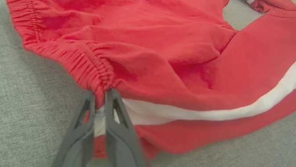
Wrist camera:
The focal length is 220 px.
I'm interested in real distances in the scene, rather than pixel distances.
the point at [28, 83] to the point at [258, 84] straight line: 0.210 meters.
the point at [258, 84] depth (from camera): 0.233 meters.
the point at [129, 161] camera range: 0.067 meters.
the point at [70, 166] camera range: 0.062 meters.
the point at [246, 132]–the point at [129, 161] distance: 0.169 meters.
